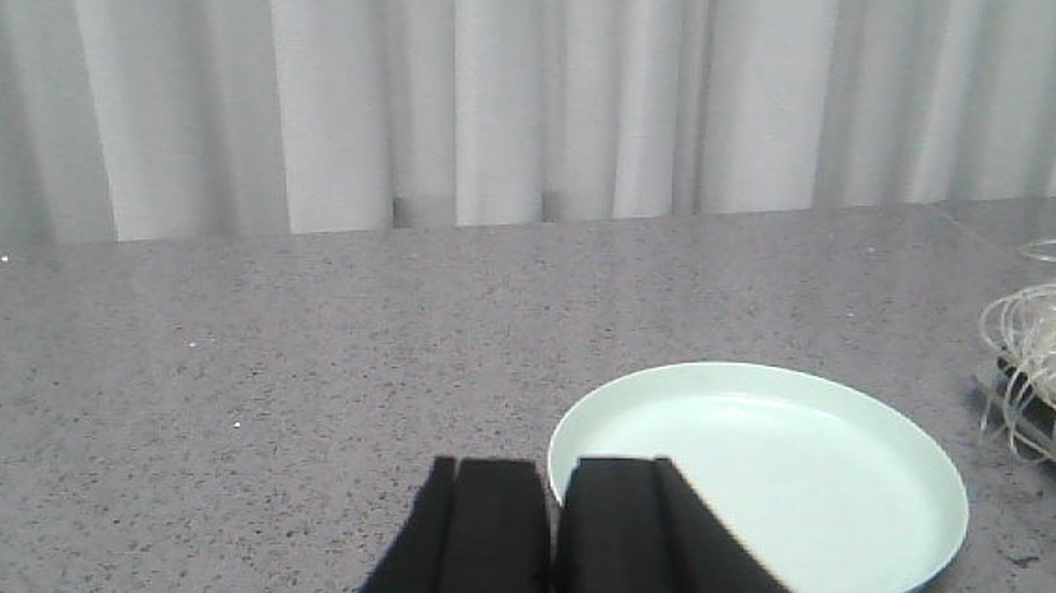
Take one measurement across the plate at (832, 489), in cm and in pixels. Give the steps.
True size ≈ 18.9 cm
Opposite edges: (592, 392), (954, 555)
Size in pixels = √((954 − 592)² + (555 − 392)²) = 397 px
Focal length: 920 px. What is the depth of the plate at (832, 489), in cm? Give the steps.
Distance = focal length × true size / size in pixels = 920 × 18.9 / 397 = 43.8 cm
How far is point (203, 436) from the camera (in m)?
0.488
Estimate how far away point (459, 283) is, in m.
0.672
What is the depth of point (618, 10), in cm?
73.3
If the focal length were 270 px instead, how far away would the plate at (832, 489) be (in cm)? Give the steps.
Distance = focal length × true size / size in pixels = 270 × 18.9 / 397 = 12.9 cm
